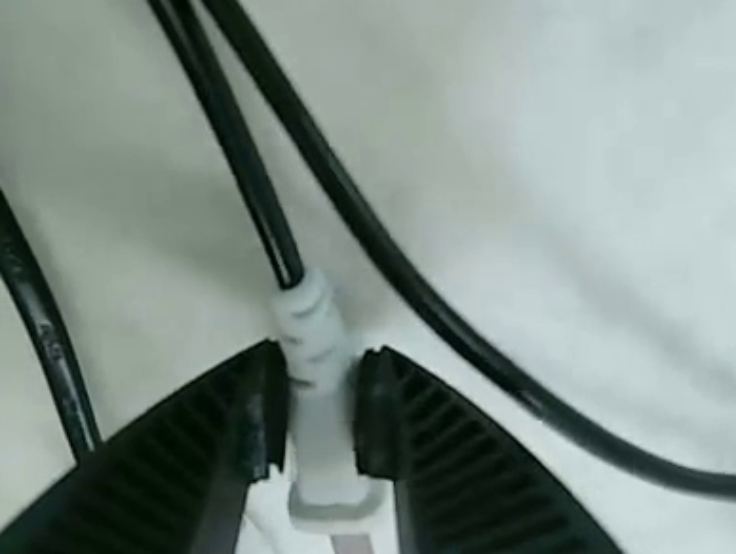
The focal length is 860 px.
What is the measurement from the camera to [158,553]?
0.293ft

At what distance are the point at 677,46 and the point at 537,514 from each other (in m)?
0.05

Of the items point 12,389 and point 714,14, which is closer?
point 714,14

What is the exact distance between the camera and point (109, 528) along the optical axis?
9.2 centimetres

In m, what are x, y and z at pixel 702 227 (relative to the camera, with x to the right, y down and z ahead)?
(0.043, -0.006, 0.111)

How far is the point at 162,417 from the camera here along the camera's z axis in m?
0.11

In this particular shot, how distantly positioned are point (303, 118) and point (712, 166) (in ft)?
0.16

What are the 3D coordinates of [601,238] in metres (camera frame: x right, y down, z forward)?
(0.031, -0.005, 0.113)

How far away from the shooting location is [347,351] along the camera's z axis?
0.412 feet

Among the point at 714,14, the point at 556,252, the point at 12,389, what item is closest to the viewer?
the point at 714,14

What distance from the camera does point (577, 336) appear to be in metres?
0.12

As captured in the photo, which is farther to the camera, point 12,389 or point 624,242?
point 12,389

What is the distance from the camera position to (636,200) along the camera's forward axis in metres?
0.11

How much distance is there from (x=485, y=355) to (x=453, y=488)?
21mm

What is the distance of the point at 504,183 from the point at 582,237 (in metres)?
0.01

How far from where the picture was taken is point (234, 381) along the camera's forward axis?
11.9 centimetres

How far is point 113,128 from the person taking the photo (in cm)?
11.0

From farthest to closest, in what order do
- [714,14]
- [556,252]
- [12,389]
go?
[12,389]
[556,252]
[714,14]

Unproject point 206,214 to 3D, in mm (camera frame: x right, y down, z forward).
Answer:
(-22, -9, 117)

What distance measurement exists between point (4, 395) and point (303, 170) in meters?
0.07

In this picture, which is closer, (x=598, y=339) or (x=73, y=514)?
(x=73, y=514)

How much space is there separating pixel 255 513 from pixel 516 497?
0.244 ft

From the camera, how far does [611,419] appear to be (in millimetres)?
135
